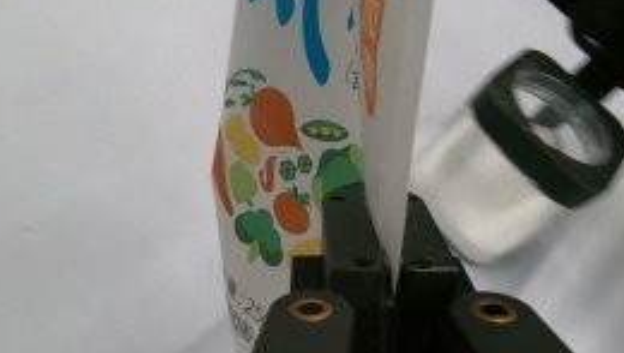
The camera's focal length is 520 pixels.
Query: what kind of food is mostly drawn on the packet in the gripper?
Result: vegetables
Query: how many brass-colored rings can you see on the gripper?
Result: there are two brass-colored rings.
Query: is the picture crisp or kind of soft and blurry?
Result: kind of soft and blurry
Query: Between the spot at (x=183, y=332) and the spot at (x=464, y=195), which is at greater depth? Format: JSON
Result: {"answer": "spot at (x=464, y=195)"}
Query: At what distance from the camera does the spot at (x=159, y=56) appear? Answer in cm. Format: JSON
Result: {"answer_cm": 28.1}
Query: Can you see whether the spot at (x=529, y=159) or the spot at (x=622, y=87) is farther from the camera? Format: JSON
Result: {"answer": "spot at (x=622, y=87)"}
